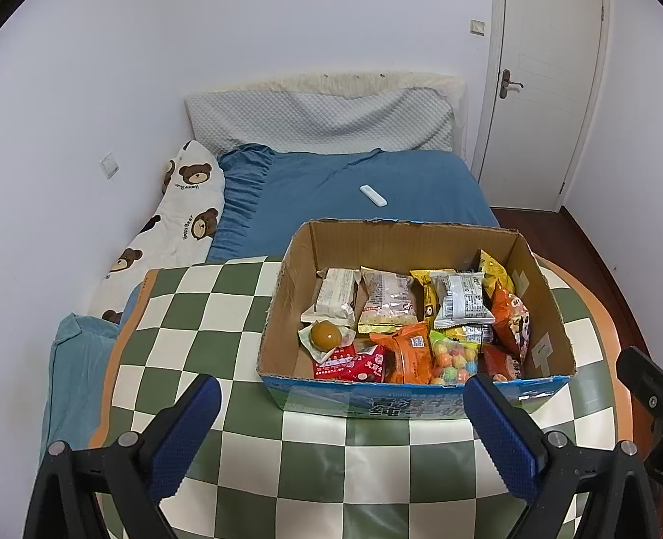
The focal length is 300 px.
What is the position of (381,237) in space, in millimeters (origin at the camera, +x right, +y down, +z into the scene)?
(73, -46, 427)

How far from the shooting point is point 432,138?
1452mm

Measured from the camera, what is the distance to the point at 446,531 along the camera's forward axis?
0.718 ft

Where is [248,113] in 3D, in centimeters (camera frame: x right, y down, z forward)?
(-45.0, -84.8, 140.9)

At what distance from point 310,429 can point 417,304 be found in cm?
23.2

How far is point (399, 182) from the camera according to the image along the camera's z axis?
1.29 m

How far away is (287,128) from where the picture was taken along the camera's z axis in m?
1.46

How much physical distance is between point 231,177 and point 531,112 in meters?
1.77

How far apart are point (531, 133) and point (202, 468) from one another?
6.992 ft

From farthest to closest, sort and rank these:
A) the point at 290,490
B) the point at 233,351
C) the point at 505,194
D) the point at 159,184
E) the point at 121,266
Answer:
1. the point at 505,194
2. the point at 159,184
3. the point at 121,266
4. the point at 233,351
5. the point at 290,490

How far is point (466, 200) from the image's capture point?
3.825ft

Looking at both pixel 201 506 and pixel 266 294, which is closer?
pixel 201 506

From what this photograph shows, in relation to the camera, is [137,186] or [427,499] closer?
[427,499]

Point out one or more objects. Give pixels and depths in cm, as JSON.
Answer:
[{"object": "bear-print pillow", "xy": [179, 222], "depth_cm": 110.4}, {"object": "round yellow jelly cup", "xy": [325, 336], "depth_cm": 36.5}, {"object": "orange packet", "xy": [407, 357], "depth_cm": 32.8}, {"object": "cardboard box", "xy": [549, 309], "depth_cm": 29.1}, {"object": "panda packet", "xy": [516, 324], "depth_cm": 30.9}, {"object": "white door", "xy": [552, 76], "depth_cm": 110.5}]

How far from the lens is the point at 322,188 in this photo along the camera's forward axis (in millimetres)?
1292

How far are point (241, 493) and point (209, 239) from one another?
98.8 cm

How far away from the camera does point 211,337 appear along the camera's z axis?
1.340 ft

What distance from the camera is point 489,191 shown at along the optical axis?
178.9 cm
